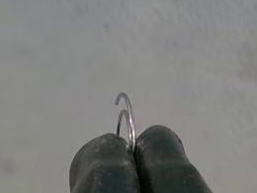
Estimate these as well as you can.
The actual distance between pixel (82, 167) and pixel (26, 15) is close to 263 mm.
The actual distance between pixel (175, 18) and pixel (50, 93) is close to 123 mm.
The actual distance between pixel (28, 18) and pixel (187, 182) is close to 277 mm.
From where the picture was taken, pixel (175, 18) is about 289 mm away.
